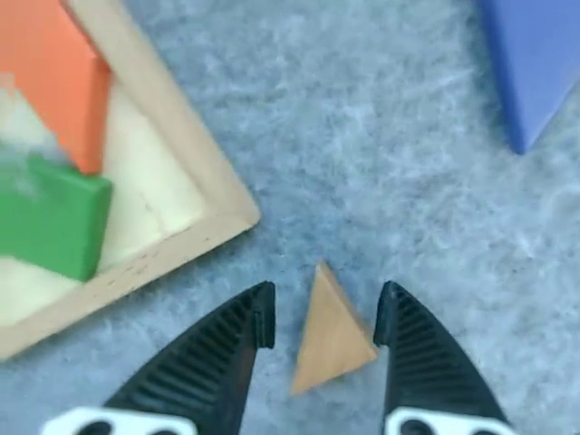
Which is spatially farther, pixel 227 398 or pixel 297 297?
pixel 297 297

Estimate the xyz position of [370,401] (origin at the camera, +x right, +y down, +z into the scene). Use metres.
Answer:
(0.024, 0.064, 0.144)

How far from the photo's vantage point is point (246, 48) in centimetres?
11.1

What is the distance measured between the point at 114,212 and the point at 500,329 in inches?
5.00

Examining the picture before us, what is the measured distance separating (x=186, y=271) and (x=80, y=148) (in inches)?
1.91

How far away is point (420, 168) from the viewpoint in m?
0.12

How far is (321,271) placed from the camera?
12.4 centimetres

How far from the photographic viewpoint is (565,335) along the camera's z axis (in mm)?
129

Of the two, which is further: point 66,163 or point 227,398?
point 66,163

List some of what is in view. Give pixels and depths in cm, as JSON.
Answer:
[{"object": "green square", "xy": [51, 218], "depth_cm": 12.3}, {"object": "tan triangle", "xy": [330, 335], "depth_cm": 12.7}, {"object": "tray", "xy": [197, 159], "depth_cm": 11.4}]

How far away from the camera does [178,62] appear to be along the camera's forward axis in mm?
114

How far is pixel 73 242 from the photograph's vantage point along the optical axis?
125 mm

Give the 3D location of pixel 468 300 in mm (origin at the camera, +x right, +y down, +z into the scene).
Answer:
(52, 26, 128)

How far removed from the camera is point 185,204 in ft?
0.41

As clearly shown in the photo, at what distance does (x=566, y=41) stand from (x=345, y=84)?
0.177ft

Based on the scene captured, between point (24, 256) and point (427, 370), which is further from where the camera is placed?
point (24, 256)

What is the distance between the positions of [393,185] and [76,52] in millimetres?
92

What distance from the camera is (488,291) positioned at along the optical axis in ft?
0.42
